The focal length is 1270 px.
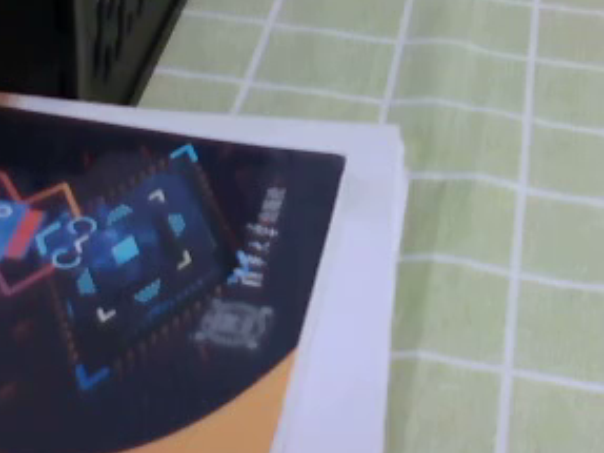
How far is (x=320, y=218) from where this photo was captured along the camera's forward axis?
29.8cm

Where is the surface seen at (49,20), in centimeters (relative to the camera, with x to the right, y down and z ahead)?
(-6.2, -5.1, 31.9)

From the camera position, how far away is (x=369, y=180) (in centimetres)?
31.1

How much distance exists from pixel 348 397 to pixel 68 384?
0.06 meters

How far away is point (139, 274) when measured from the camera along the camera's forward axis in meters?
0.28

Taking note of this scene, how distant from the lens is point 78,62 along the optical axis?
0.33 meters

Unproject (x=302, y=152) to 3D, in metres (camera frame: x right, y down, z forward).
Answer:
(0.000, -0.018, 0.312)

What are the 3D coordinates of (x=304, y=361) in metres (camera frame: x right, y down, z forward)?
(0.000, 0.028, 0.259)

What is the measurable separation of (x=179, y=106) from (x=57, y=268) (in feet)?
0.44

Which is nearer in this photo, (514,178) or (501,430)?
(501,430)

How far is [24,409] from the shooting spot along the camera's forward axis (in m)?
0.25

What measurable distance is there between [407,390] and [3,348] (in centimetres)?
10.6

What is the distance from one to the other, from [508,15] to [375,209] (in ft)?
0.58

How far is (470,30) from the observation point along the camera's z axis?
448mm

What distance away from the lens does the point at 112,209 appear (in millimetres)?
294

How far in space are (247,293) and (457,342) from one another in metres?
0.08

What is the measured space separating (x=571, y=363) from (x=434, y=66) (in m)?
0.14

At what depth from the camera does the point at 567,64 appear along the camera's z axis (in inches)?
17.12

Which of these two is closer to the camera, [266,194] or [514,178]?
[266,194]

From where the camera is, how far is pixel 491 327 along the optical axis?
0.34 metres
